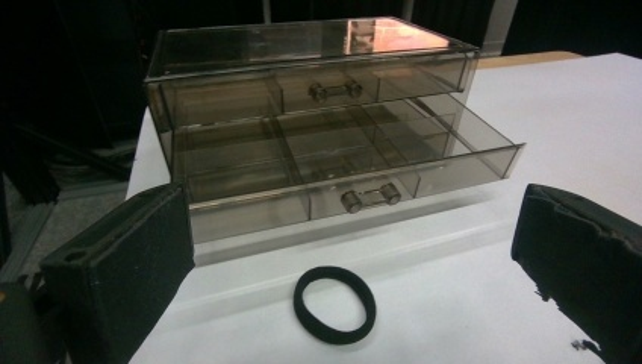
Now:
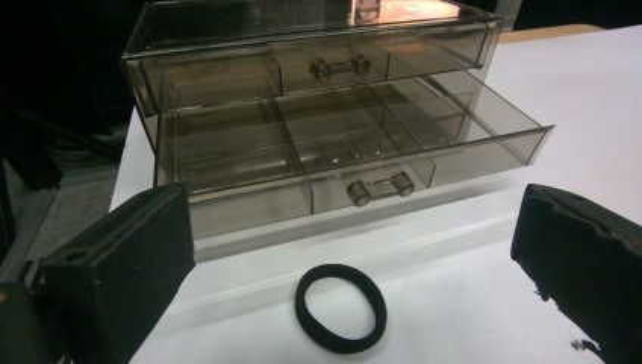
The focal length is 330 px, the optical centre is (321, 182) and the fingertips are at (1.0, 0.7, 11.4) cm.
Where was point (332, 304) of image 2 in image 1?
[328, 301]
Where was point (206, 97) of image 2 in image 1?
[214, 116]
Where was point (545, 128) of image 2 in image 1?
[517, 145]
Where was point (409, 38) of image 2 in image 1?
[398, 65]
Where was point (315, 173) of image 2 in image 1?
[312, 183]
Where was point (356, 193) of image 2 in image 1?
[349, 201]
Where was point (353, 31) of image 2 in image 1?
[348, 59]
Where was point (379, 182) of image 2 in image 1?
[369, 192]
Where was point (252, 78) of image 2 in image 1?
[255, 98]
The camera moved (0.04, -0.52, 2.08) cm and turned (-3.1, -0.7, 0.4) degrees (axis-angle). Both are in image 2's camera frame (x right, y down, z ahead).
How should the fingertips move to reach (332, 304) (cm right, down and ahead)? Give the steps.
In image 1: (328, 301)
Lens distortion: small
Without the rotation = (328, 301) rotated by (3.1, 0.7, -0.4) degrees = (333, 281)
Shift in y = 281 - 304 = -23 px
Pixels from centre = 281 - 182 = 99 px
Depth = (focal length * move down - pixels from centre * move ahead) / shift = (330 * (-0.52) - 99 * 2.08) / (-23) = (-171.6 - 205.92) / (-23) = -377.52 / (-23) = 16.4 cm
Right of the camera = (x - centre x) * depth / focal length = (332 - 321) * 16.4 / 330 = 0.5 cm
Down from the camera = (y - centre y) * depth / focal length = (304 - 182) * 16.4 / 330 = 6.1 cm
Offset = (right, down, depth) - fingertips = (0.5, 6.1, 16.4) - (1.0, 0.7, 11.4) = (-0.5, 5.4, 5.0) cm
Would the fingertips close on that exact spot? no
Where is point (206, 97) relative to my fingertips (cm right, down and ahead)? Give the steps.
In image 1: (214, 116)
Lens distortion: small, but the shift is too small to rely on once the turn is undone
Depth by eye: about 18.9 cm
Right of the camera = (x - centre x) * depth / focal length = (206 - 321) * 18.9 / 330 = -6.6 cm
Down from the camera = (y - centre y) * depth / focal length = (97 - 182) * 18.9 / 330 = -4.9 cm
Offset = (right, down, depth) - fingertips = (-6.6, -4.9, 18.9) - (1.0, 0.7, 11.4) = (-7.6, -5.6, 7.5) cm
Would the fingertips close on that exact spot? no
